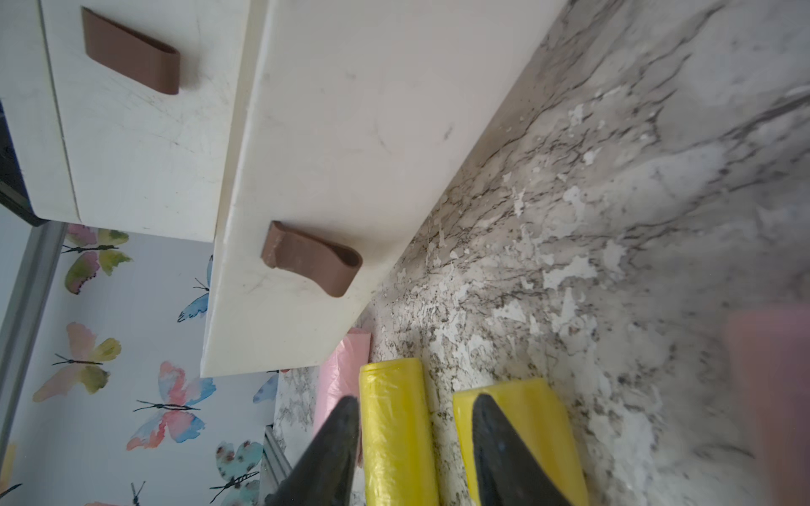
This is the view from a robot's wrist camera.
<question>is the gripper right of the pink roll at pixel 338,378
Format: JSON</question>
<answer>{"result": true}</answer>
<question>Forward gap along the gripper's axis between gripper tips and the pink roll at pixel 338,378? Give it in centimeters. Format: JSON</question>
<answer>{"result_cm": 13.4}</answer>
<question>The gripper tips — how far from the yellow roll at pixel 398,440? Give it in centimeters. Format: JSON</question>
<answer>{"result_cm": 11.9}</answer>
